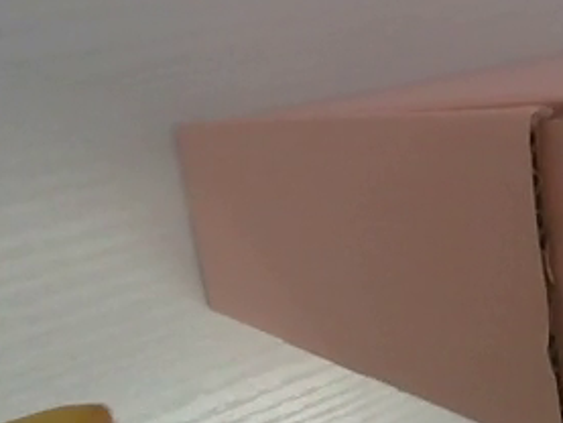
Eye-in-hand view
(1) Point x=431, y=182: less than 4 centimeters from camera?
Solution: no
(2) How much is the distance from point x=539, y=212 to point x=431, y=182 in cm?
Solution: 1.7 centimeters
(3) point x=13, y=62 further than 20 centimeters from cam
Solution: no
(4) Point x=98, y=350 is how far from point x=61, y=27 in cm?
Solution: 6.3 centimeters
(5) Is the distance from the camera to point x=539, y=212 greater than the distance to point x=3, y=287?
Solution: no
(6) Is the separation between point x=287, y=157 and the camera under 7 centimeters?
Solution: no
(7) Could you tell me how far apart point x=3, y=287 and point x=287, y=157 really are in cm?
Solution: 6.3 centimeters
